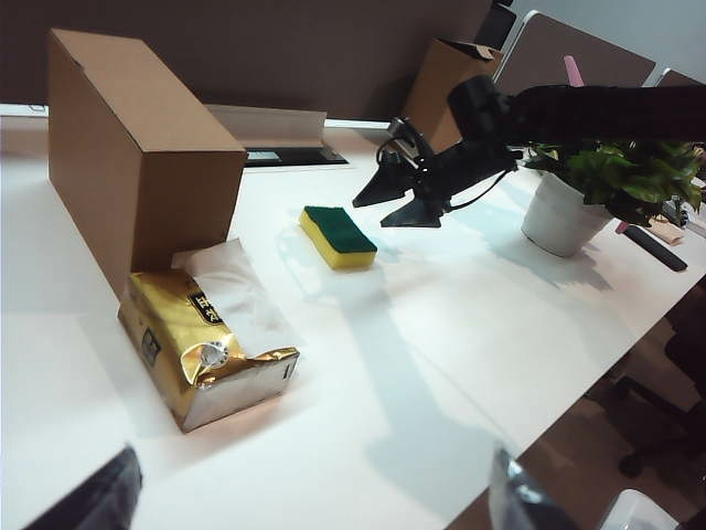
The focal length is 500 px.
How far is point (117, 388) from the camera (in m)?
0.413
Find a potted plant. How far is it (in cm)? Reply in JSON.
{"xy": [584, 189], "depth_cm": 86.4}
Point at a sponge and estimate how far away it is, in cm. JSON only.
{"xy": [338, 235], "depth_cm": 67.5}
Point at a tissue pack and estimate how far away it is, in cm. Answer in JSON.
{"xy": [204, 347], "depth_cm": 40.0}
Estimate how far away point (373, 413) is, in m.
0.491
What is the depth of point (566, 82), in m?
1.580
